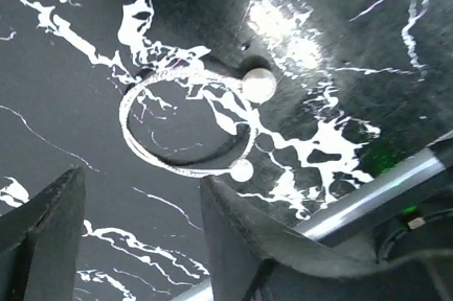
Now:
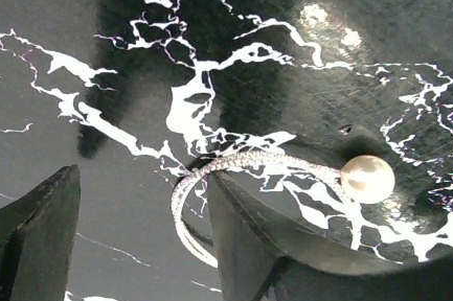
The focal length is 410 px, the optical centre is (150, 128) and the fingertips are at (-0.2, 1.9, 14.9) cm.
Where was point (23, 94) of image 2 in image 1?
[12, 6]
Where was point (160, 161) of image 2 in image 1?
[111, 70]
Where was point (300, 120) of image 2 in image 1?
[213, 37]
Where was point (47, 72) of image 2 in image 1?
out of view
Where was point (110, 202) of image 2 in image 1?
[71, 107]
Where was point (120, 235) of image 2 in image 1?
[77, 140]
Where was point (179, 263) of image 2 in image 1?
[124, 168]
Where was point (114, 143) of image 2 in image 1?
[78, 52]
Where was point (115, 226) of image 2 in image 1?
[73, 130]
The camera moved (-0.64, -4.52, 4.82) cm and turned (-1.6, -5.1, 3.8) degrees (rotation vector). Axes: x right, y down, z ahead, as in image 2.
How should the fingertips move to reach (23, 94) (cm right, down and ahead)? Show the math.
In image 1: (12, 6)
Lens distortion: small
With the camera's turn undone = (12, 6) rotated by (1.6, 5.1, -3.8) degrees = (43, 5)
Shift in y = 5 − 94 = -89 px
Pixels from centre = 5 − 128 = -123 px
Depth = (focal length × move down − pixels from centre × move ahead) / shift = (410 × (-4.52) − (-123) × 4.82) / (-89) = (-1853.2 − (-592.86)) / (-89) = -1260.34 / (-89) = 14.2 cm
Right of the camera = (x − centre x) × depth / focal length = (23 − 150) × 14.2 / 410 = -4.4 cm
Down from the camera = (y − centre y) × depth / focal length = (94 − 128) × 14.2 / 410 = -1.2 cm
Offset = (right, down, depth) − fingertips = (-4.4, -1.2, 14.2) − (-0.2, 1.9, 14.9) = (-4.2, -3.1, -0.7) cm
Is that point where the fingertips would close? no
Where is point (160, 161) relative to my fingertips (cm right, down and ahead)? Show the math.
In image 1: (111, 70)
Lens distortion: small
With the camera's turn undone = (111, 70) rotated by (1.6, 5.1, -3.8) degrees = (143, 60)
Shift in y = 60 − 161 = -101 px
Pixels from centre = 60 − 128 = -68 px
Depth = (focal length × move down − pixels from centre × move ahead) / shift = (410 × (-4.52) − (-68) × 4.82) / (-101) = (-1853.2 − (-327.76)) / (-101) = -1525.44 / (-101) = 15.1 cm
Right of the camera = (x − centre x) × depth / focal length = (160 − 150) × 15.1 / 410 = 0.4 cm
Down from the camera = (y − centre y) × depth / focal length = (161 − 128) × 15.1 / 410 = 1.2 cm
Offset = (right, down, depth) − fingertips = (0.4, 1.2, 15.1) − (-0.2, 1.9, 14.9) = (0.6, -0.7, 0.2) cm
Is that point where the fingertips would close? maybe
